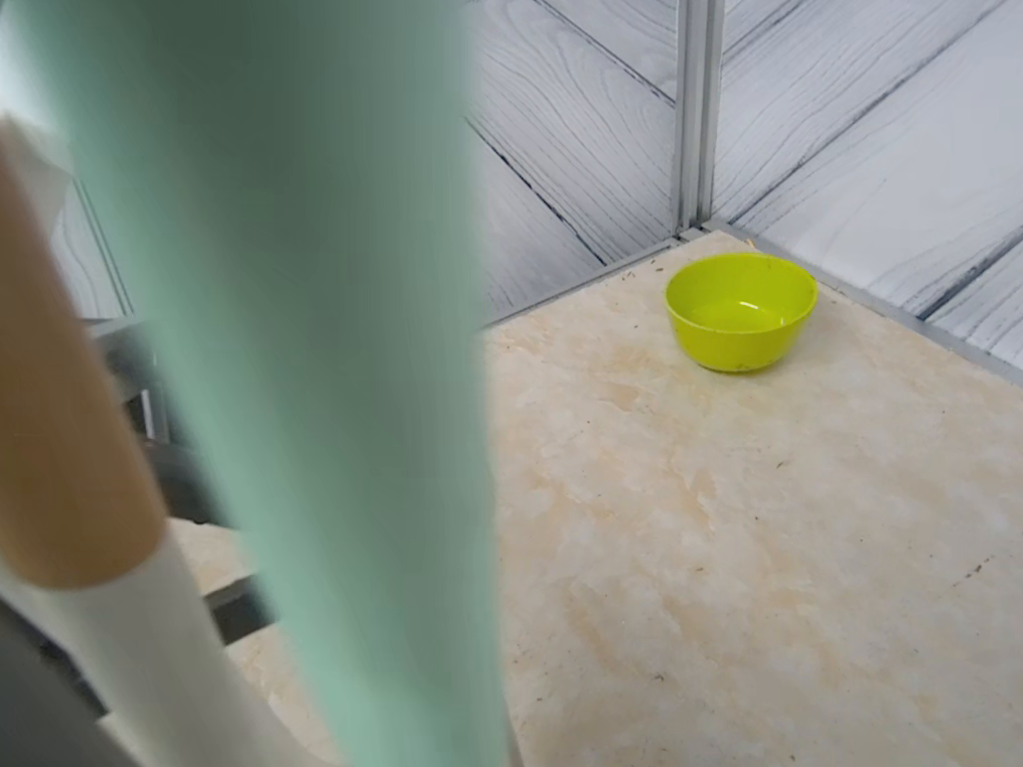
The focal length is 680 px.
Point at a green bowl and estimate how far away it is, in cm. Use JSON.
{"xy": [737, 297], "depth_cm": 56.4}
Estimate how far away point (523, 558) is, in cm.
44.4
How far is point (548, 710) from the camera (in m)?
0.371
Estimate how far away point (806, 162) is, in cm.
59.7
